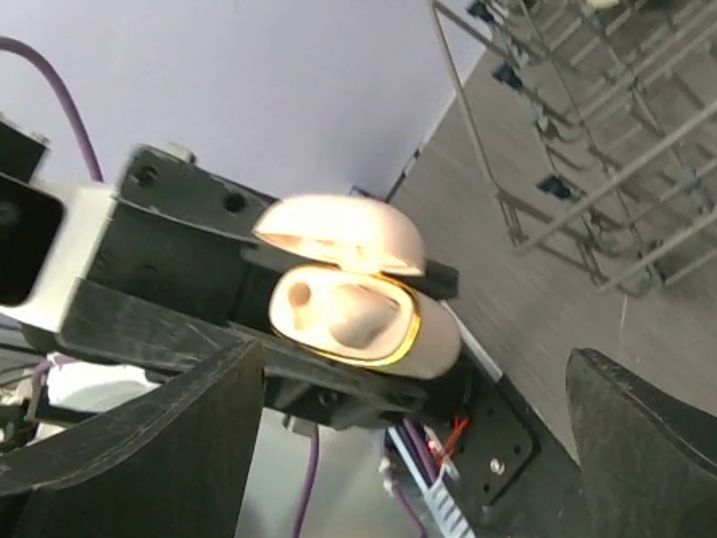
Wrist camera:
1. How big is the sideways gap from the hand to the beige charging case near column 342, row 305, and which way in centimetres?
left by 1.7
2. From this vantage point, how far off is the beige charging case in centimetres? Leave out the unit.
15.3
